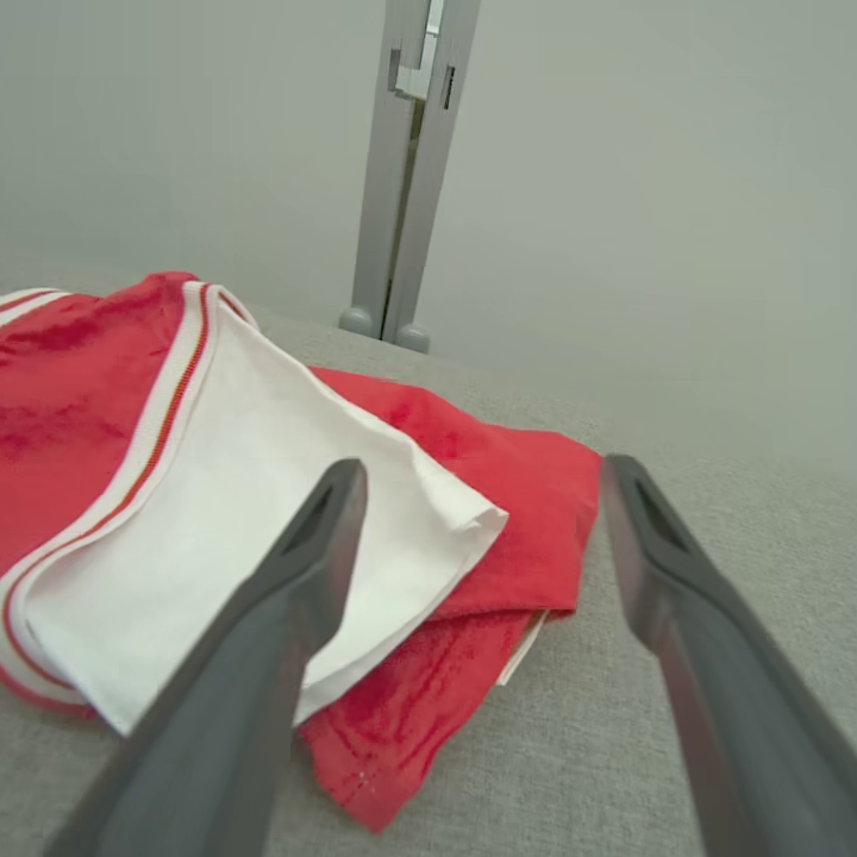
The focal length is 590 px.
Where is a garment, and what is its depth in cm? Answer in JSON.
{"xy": [77, 444], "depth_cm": 19.2}
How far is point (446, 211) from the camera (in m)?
0.605
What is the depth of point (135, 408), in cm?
19.7
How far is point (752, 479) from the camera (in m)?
0.353
